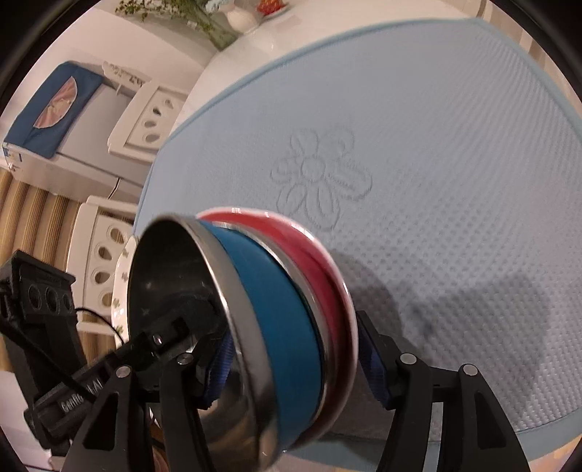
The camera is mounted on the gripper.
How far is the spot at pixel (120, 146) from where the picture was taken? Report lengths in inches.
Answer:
17.5 inches
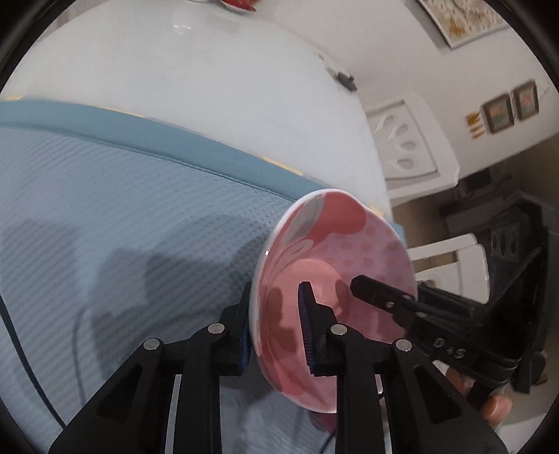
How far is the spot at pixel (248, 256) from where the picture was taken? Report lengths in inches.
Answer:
6.9 inches
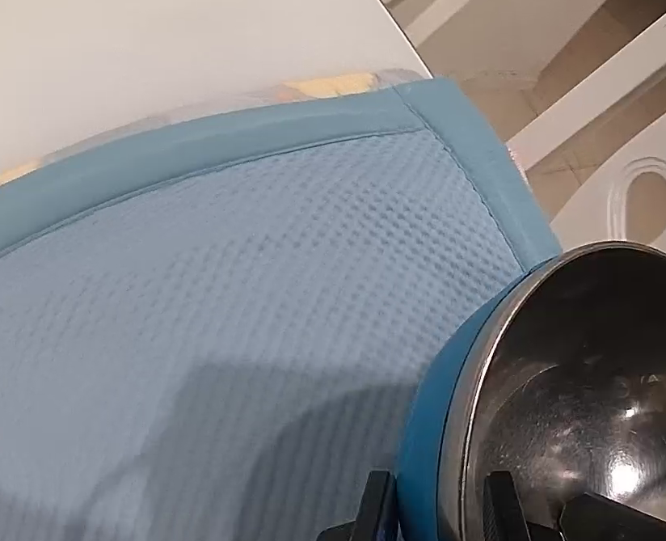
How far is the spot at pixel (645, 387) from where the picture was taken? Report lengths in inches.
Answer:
5.4 inches
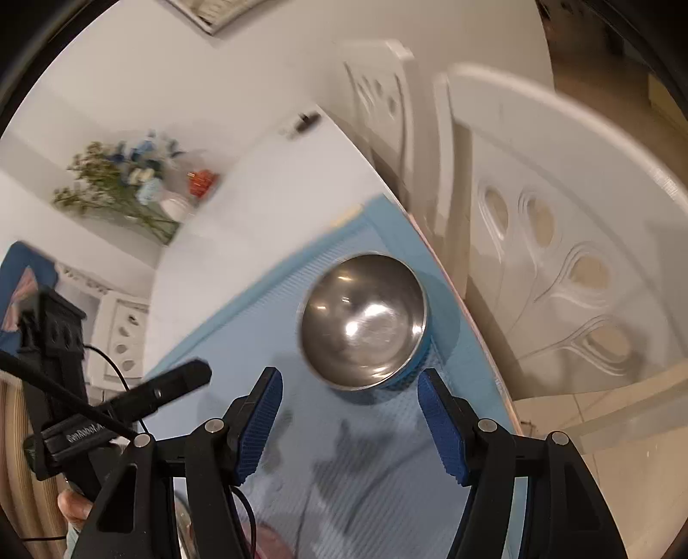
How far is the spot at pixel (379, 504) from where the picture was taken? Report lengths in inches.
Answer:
7.5 inches
